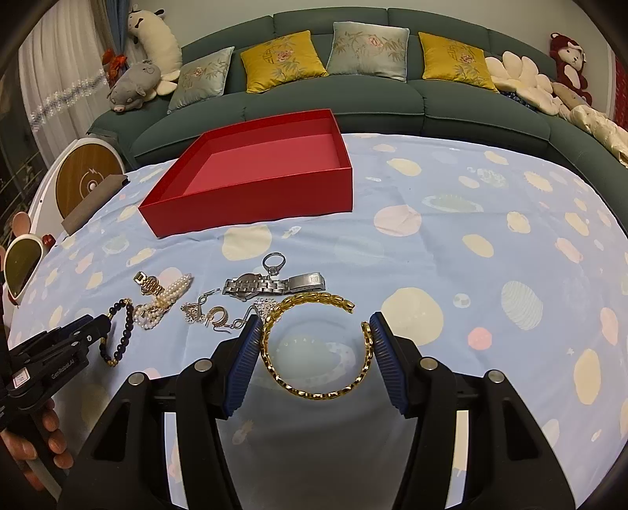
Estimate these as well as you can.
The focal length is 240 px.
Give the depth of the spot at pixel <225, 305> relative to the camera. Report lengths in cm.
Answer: 18.1 cm.
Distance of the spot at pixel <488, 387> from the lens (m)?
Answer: 0.052 m.
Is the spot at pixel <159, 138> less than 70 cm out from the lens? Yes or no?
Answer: No.
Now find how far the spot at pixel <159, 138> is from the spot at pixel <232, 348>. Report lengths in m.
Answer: 1.227 m.
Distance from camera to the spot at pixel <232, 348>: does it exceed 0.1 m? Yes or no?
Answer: No.
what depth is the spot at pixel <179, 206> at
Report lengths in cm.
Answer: 22.1 cm.
